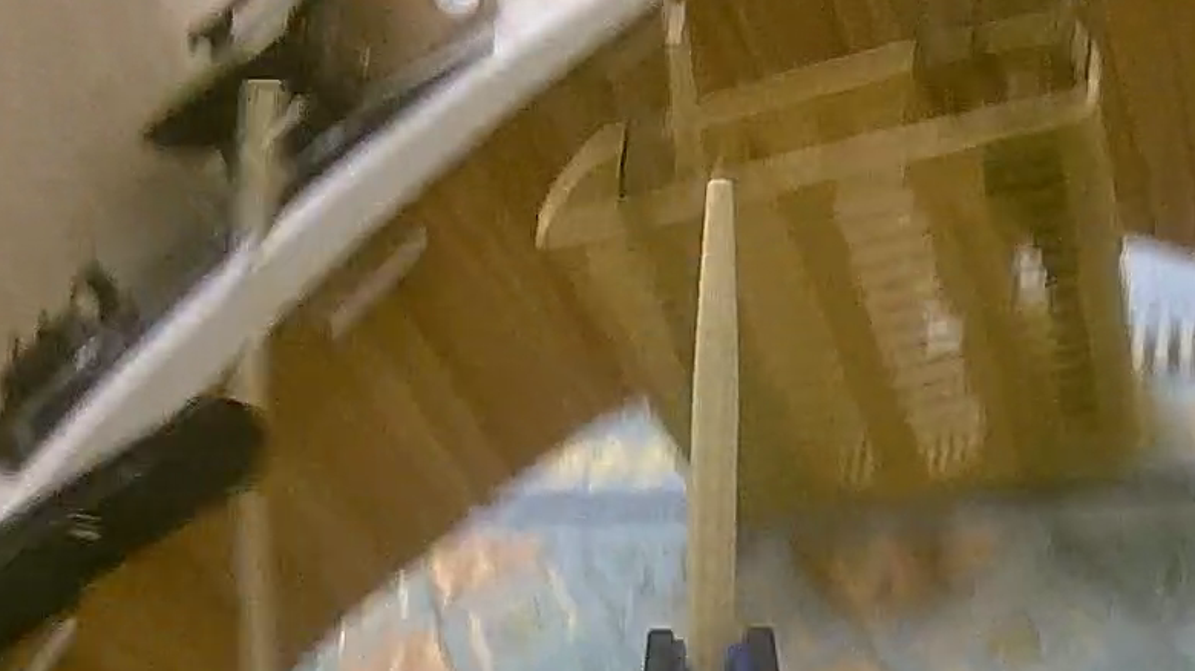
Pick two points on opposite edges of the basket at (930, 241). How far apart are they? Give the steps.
True span ≈ 16.5 cm
Opposite edges: (808, 68), (862, 498)
Span in pixels = √((862 - 808)² + (498 - 68)²) = 433 px
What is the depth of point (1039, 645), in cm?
29.1
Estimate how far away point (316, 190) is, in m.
0.840
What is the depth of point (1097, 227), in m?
0.268
